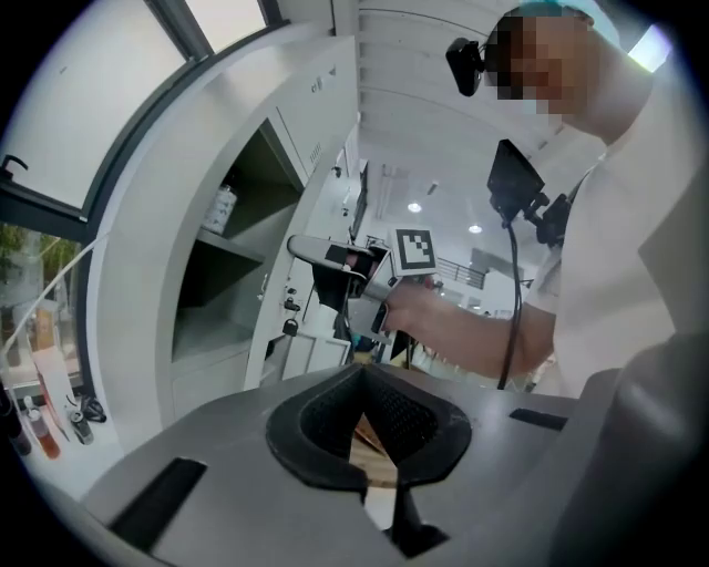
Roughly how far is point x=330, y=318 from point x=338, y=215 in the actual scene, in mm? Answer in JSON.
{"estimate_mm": 798}

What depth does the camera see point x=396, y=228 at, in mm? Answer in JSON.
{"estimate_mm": 196}

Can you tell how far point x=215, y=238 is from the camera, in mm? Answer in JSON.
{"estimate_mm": 271}

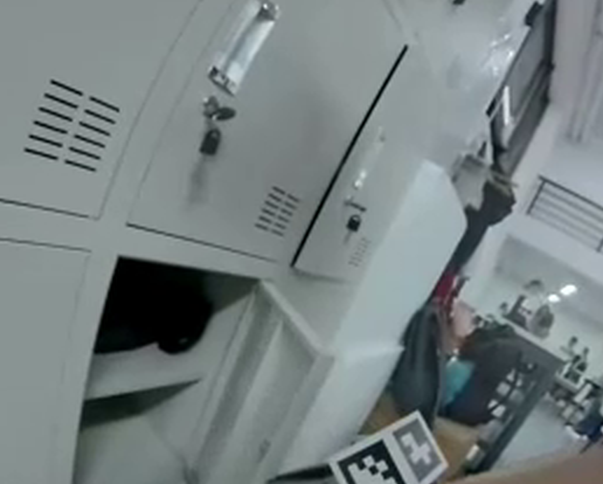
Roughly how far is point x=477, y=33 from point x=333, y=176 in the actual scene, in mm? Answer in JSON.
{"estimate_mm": 543}

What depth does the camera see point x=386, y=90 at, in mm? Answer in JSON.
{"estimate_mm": 598}

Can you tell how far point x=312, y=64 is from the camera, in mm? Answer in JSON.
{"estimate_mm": 463}

